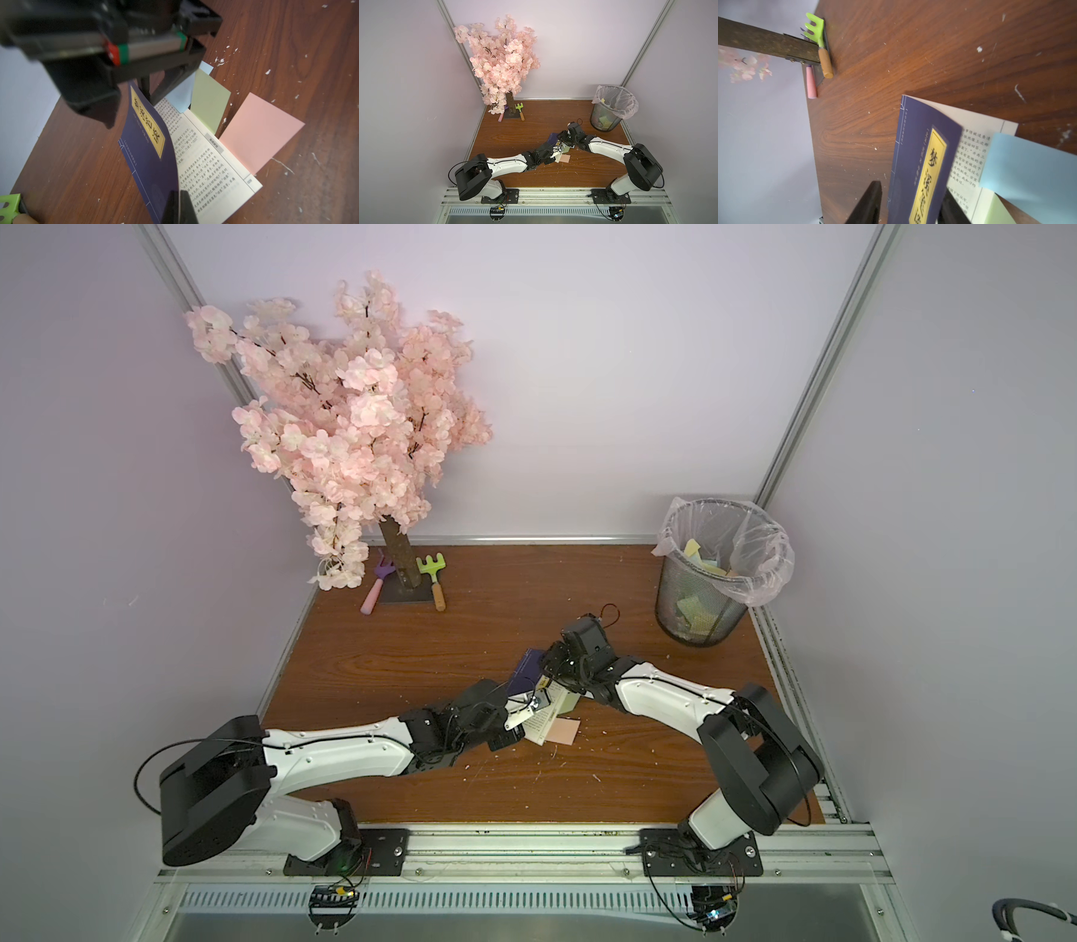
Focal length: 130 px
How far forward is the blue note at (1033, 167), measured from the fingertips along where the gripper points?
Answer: 1.0 cm
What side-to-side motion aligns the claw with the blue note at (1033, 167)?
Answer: 10.5 cm to the right
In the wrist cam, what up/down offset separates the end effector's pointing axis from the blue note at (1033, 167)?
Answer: 0.6 cm up
